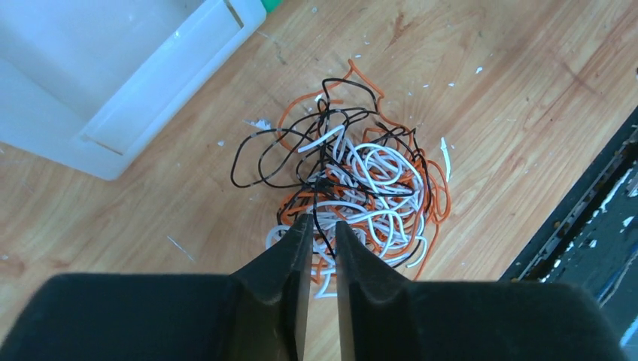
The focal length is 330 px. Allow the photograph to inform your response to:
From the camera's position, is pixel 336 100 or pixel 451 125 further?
pixel 451 125

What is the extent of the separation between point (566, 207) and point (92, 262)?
14.42 inches

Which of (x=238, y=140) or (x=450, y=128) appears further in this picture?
(x=450, y=128)

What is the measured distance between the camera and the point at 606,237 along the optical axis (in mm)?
296

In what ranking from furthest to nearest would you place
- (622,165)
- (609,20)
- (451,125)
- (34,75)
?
(622,165) → (609,20) → (451,125) → (34,75)

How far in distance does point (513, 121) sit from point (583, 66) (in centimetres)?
8.2

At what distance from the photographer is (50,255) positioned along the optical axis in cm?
18.6

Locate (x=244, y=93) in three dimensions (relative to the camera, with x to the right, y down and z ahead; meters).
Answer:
(-0.050, -0.056, 0.203)

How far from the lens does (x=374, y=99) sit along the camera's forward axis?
225 millimetres

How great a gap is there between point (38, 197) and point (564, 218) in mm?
390

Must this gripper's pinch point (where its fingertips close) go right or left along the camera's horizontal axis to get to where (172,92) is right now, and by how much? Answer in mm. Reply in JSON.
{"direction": "left", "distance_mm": 75}

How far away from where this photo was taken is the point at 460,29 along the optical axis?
0.235 meters

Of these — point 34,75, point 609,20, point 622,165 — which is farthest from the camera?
point 622,165

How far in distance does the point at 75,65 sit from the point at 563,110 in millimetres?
347

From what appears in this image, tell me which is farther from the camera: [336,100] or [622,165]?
[622,165]

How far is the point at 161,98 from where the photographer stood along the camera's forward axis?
0.519 feet

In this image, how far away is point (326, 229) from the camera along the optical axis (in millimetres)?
184

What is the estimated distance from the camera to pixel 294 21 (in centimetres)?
20.5

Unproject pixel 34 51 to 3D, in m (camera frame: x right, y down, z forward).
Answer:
(-0.154, -0.070, 0.170)

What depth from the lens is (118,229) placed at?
0.194m

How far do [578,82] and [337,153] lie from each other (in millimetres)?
230

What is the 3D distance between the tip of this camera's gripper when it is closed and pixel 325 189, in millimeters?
34

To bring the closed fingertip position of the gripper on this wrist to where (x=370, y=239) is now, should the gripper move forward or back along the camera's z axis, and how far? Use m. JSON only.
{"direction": "forward", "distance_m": 0.033}

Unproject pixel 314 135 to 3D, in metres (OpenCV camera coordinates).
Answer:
(-0.007, -0.032, 0.217)

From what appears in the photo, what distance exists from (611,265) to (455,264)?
169mm

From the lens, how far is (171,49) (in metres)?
0.149

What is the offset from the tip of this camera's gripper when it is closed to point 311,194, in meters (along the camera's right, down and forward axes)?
(-0.007, -0.012, 0.036)
